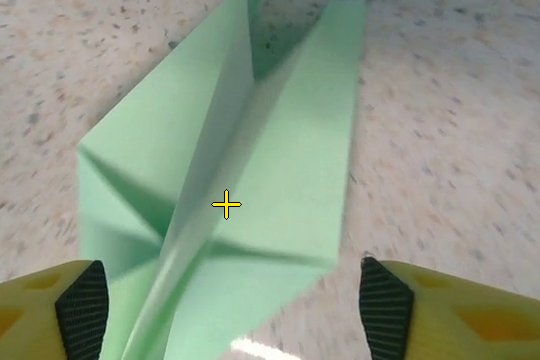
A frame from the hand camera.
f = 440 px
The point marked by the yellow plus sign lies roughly 7 centimeters from the fingertips.
